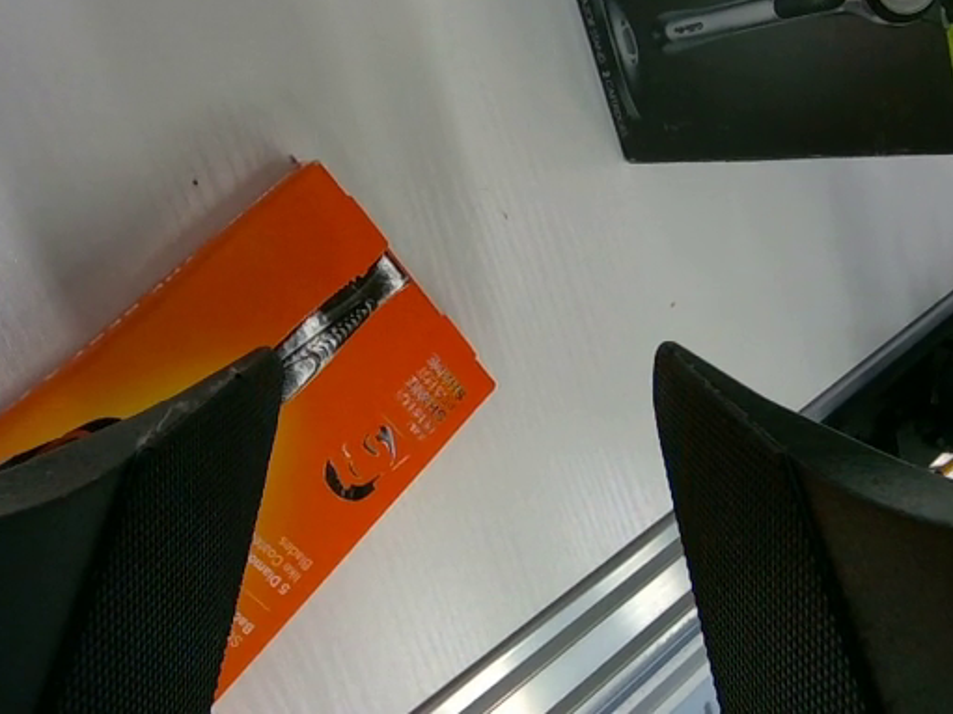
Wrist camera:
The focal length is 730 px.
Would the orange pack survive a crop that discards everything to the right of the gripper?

yes

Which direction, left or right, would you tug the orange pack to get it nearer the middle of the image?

right

